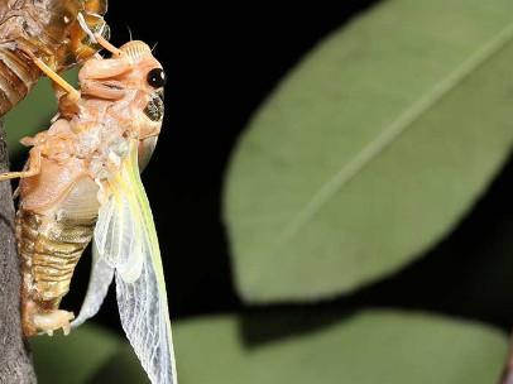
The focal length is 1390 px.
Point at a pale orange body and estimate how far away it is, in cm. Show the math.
Location: (77, 173)
Endpoints: (24, 332), (133, 42)
Span in the image = sqrt((133 - 24)^2 + (332 - 42)^2) = 310 px
Physical span ≈ 4.0 cm
Distance = focal length * physical span / span in the image = 1390 * 4.0 / 310 = 17.9 cm
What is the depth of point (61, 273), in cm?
17.6
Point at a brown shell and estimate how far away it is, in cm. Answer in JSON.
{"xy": [23, 22], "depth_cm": 16.2}
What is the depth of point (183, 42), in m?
0.24
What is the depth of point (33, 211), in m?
0.17
